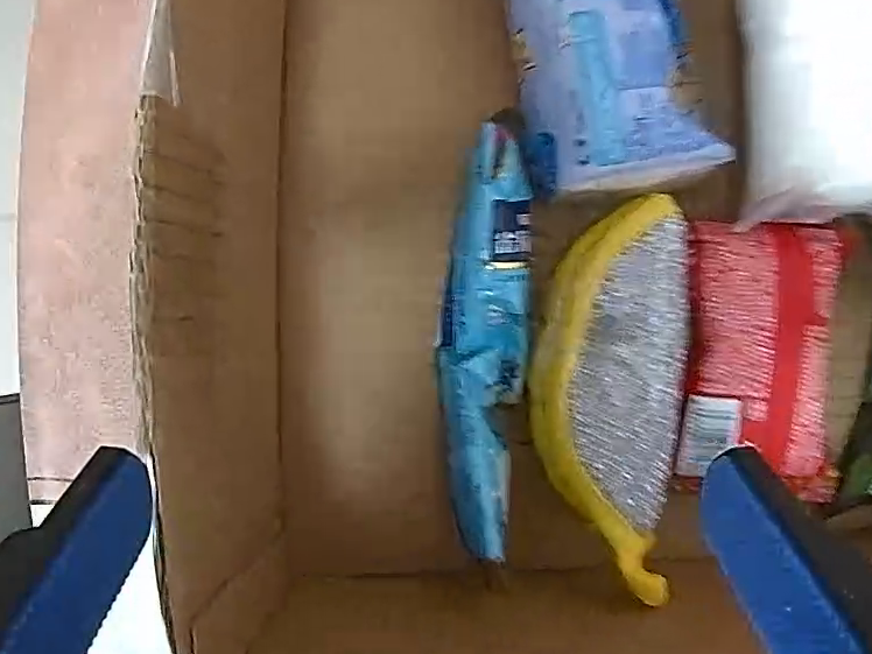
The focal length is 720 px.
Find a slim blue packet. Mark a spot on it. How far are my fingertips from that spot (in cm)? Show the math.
Where the fingertips would meet: at (421, 429), depth: about 13.1 cm
Slim blue packet: at (480, 342), depth: about 23.2 cm
Forward = object depth - fingertip depth = 23.2 - 13.1 = 10.1 cm
Right of the fingertips: about 1.9 cm
Down from the fingertips: about -0.2 cm
Distance = sqrt(forward^2 + right^2 + down^2) = sqrt(10.1^2 + 1.9^2 + (-0.2)^2) = 10.3 cm
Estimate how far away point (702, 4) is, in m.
0.258
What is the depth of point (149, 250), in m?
0.150
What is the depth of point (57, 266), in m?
0.265
